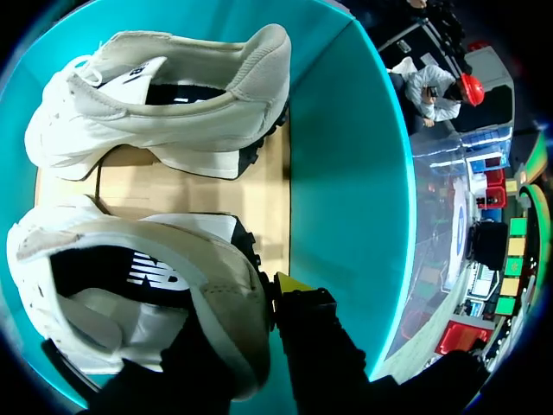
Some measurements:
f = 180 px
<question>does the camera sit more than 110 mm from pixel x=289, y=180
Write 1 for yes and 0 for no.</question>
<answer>1</answer>
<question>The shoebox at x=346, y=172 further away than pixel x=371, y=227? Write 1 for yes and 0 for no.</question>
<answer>1</answer>
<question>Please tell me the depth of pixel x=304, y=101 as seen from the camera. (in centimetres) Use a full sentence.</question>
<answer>From the viewpoint of this photo, pixel x=304, y=101 is 16.3 cm away.</answer>
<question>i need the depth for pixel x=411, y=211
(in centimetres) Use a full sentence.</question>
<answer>Pixel x=411, y=211 has a depth from the camera of 6.9 cm.</answer>
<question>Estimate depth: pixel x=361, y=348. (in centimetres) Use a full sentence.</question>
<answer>Seen from the camera, pixel x=361, y=348 lies at a depth of 8.0 cm.</answer>
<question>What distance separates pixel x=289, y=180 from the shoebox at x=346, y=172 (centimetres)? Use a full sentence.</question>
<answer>Between pixel x=289, y=180 and the shoebox at x=346, y=172, the distance is 8.7 cm.</answer>
